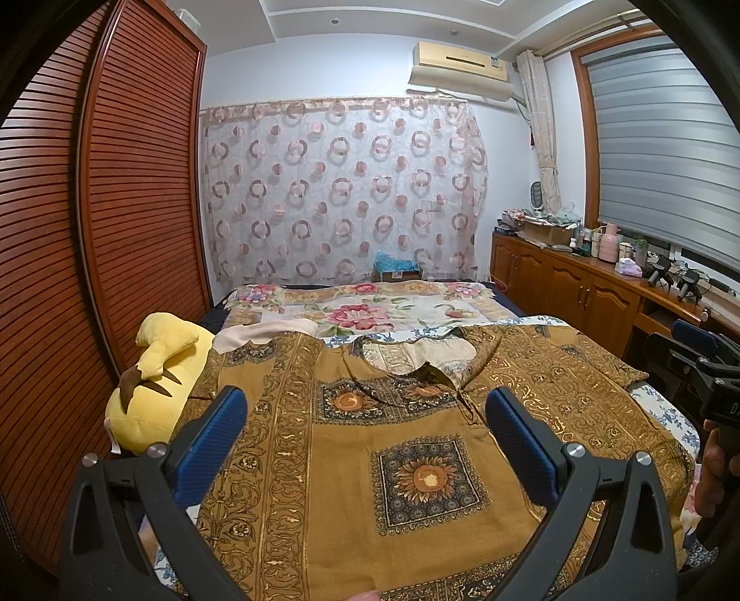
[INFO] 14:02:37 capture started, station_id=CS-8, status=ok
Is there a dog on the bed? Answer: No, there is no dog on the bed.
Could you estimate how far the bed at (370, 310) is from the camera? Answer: about 1.30 m
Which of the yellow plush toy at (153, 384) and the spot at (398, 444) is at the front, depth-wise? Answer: the spot at (398, 444)
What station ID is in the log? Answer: The station ID in the log is CS-8.
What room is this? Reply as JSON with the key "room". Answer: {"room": "bedroom"}
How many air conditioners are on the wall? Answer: Just one
